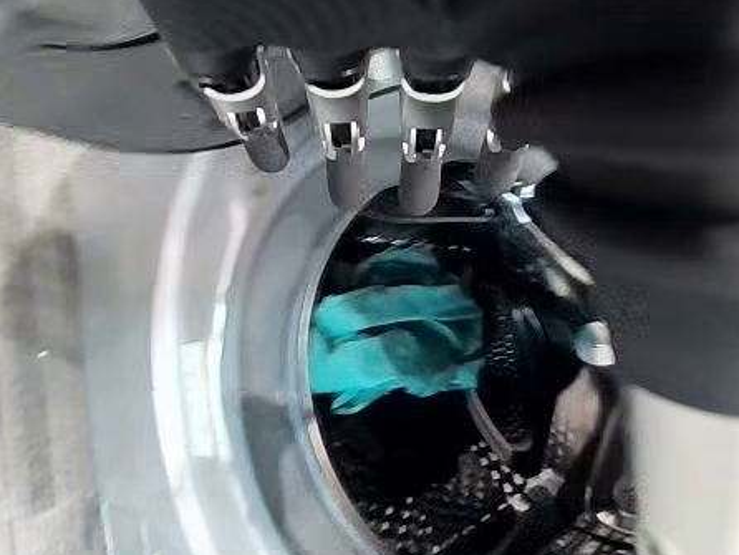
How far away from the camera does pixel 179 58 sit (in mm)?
96

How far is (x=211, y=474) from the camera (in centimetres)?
39.0

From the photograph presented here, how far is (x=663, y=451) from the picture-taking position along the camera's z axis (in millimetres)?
73

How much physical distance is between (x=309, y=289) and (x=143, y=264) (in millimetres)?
160

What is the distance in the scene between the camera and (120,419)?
485 millimetres

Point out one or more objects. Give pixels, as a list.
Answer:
- teal cloth [393,343]

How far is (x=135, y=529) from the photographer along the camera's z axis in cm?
47.2

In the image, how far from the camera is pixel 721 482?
2.73 inches

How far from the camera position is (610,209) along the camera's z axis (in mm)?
62

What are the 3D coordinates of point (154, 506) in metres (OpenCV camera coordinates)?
(-0.180, 0.193, 0.441)

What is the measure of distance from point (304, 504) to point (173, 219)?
0.24 meters

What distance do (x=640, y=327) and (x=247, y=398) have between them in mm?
350

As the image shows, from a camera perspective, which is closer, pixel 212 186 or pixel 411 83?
pixel 411 83

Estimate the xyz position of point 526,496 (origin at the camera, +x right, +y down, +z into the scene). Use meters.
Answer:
(0.197, 0.275, 0.631)

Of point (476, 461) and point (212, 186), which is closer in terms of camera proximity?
point (212, 186)

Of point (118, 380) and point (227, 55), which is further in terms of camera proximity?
point (118, 380)

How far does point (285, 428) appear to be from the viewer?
0.39 m

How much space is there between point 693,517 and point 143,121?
1.103ft
